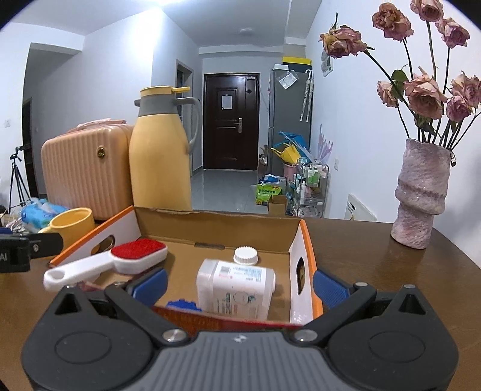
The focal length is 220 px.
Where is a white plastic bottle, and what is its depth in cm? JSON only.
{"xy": [236, 289], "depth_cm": 22.9}
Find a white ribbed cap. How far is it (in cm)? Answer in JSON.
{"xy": [246, 255], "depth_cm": 36.0}
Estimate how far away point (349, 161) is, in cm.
138.6
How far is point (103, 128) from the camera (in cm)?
39.5
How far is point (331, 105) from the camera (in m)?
1.76
